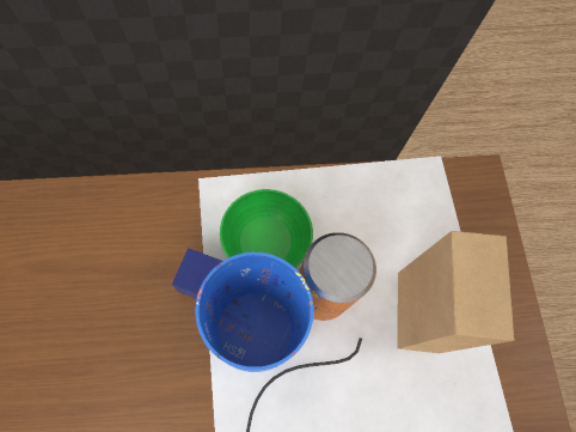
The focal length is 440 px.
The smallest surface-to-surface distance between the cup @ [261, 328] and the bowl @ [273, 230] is 0.8 centimetres.
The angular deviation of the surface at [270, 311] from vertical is 90°.
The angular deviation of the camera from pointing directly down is 22°.
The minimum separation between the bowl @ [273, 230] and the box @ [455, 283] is 10.7 centimetres.
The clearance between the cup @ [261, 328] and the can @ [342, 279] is 0.9 centimetres.
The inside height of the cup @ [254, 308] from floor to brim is 14.5 centimetres.
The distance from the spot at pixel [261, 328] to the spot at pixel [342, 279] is 13.9 centimetres.
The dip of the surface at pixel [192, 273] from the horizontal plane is 0°.
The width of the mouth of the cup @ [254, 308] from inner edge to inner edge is 9.0 centimetres.
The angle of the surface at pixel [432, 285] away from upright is 0°.
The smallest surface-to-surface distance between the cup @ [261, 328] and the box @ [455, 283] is 11.2 centimetres.
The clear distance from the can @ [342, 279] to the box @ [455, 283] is 5.4 centimetres.
